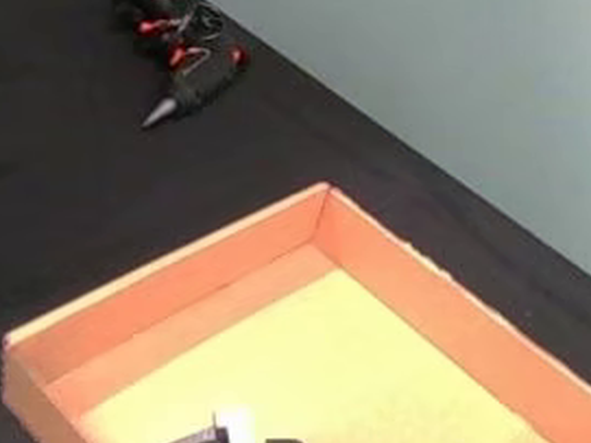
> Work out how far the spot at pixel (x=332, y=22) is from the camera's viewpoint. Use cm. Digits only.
96.7
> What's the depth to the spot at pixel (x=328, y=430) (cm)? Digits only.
39.6
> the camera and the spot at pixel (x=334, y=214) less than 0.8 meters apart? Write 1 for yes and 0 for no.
1
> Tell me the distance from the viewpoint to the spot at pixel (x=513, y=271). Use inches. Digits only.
20.4
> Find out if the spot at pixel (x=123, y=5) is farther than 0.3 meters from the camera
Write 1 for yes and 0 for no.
1
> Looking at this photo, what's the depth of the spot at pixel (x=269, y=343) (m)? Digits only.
0.425
